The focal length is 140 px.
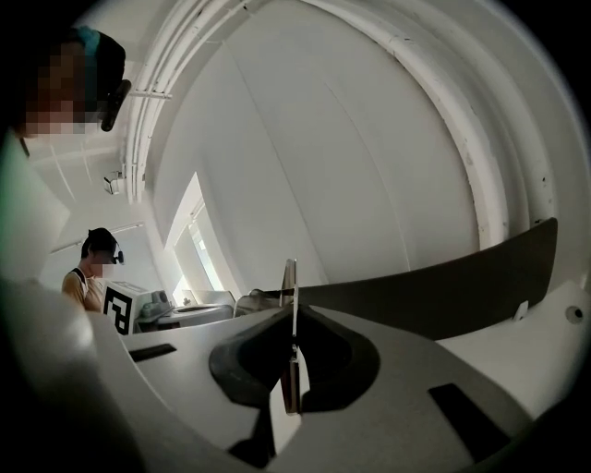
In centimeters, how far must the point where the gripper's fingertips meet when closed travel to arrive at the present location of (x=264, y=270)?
54.4

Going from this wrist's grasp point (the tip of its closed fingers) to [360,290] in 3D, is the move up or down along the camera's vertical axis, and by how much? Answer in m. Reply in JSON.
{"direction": "down", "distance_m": 0.076}

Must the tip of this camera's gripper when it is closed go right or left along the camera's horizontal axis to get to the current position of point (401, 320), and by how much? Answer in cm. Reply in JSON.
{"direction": "right", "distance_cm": 26.7}

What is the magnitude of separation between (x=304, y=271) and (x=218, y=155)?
28.36 inches

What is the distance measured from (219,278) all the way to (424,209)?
4.638 ft

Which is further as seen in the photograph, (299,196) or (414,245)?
(299,196)

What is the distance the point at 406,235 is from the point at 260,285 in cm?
64.1

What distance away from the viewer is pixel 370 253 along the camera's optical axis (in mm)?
395

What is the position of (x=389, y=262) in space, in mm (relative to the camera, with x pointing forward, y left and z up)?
(372, -276, -79)

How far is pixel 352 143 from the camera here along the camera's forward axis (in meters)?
0.341

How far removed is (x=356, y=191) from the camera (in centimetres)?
37.3

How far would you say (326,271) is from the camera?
0.483 meters

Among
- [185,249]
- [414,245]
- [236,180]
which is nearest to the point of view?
[414,245]

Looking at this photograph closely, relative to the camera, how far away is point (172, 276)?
1.840m

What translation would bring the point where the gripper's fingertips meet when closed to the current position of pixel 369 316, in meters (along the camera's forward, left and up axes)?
(0.206, -0.197, -0.156)

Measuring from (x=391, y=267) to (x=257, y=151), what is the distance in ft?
2.092

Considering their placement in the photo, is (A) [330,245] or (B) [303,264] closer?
(A) [330,245]

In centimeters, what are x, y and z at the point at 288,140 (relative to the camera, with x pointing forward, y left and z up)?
(43.0, 3.0, 33.4)

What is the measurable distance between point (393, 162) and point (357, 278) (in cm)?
36.6

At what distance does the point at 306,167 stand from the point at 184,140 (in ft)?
3.767

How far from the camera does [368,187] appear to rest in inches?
13.94

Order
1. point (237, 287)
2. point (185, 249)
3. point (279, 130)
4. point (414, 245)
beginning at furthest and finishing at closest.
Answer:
1. point (185, 249)
2. point (237, 287)
3. point (279, 130)
4. point (414, 245)

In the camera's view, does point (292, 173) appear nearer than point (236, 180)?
Yes

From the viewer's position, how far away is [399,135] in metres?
0.272

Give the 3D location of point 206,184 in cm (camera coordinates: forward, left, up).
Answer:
(70.1, 52.7, 30.5)

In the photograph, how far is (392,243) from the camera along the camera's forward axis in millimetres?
356

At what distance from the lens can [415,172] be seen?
11.05 inches
